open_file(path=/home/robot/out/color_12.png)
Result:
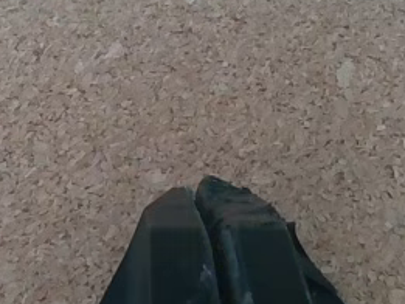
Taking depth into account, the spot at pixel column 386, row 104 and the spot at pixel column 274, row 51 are 0.03 m apart.
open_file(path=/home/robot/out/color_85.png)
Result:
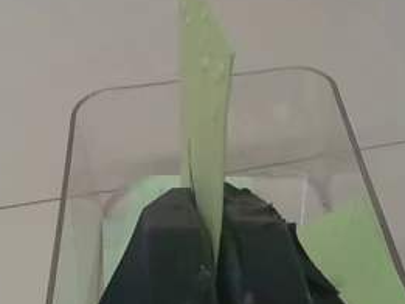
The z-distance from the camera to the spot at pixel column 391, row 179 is 0.27 m.
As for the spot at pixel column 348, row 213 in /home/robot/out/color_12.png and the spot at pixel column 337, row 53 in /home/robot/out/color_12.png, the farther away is the spot at pixel column 337, row 53 in /home/robot/out/color_12.png.
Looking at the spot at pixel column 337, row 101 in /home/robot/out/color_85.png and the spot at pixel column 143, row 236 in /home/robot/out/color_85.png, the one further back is the spot at pixel column 337, row 101 in /home/robot/out/color_85.png.
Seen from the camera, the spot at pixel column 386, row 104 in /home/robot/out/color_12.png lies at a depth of 0.12 m.
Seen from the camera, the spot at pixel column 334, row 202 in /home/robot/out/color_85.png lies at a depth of 0.25 m.
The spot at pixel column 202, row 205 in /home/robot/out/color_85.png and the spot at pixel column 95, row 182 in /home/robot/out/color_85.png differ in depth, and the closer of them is the spot at pixel column 202, row 205 in /home/robot/out/color_85.png.
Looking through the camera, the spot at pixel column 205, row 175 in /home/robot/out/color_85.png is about 0.09 m away.
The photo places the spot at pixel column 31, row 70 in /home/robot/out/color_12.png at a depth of 0.13 m.
